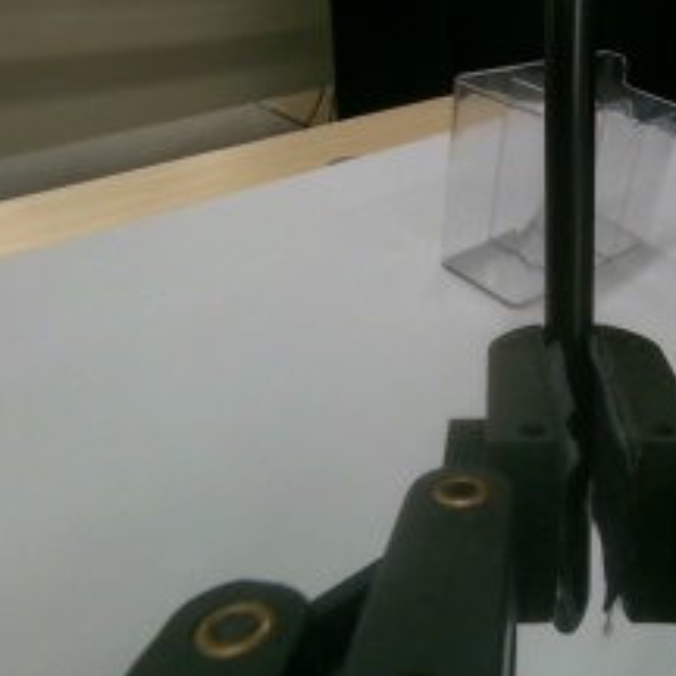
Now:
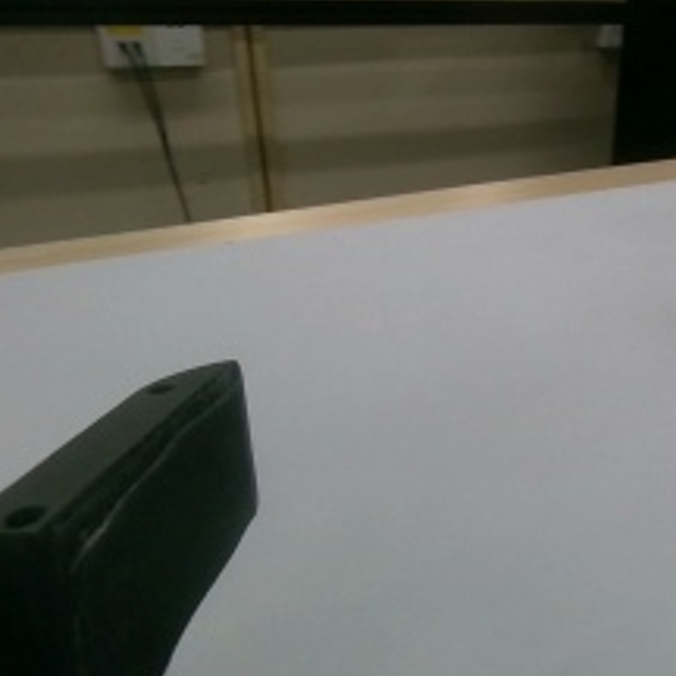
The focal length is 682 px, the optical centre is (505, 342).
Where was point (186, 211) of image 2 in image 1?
out of view
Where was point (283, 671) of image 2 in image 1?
out of view
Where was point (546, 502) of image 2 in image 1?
out of view
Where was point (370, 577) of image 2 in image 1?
out of view
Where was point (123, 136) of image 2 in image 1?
out of view
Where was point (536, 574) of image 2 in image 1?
out of view
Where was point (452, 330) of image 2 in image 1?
[77, 460]
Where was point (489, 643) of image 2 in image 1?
out of view
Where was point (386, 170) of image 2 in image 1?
[55, 105]
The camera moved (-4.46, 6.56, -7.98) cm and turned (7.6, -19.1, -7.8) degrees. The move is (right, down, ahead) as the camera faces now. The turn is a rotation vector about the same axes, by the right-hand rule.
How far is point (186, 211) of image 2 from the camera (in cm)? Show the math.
In image 1: out of view, so can't triangulate
Estimated depth ≈ 142.1 cm
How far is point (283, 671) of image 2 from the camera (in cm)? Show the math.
In image 1: out of view, so can't triangulate
Estimated depth ≈ 18.4 cm
